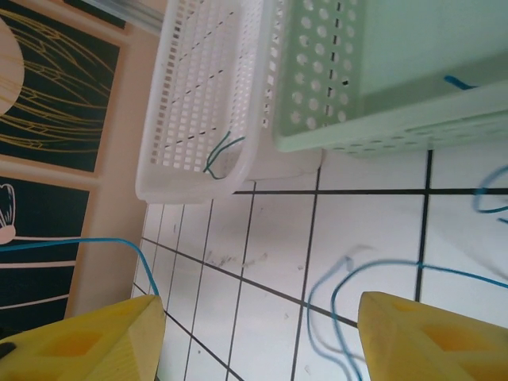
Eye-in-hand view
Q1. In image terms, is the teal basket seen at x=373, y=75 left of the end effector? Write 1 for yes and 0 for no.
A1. 0

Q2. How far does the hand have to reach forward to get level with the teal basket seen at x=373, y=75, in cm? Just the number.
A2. 20

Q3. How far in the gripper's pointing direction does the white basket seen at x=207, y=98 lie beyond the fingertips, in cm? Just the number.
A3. 40

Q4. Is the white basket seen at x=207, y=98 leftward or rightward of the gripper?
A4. left

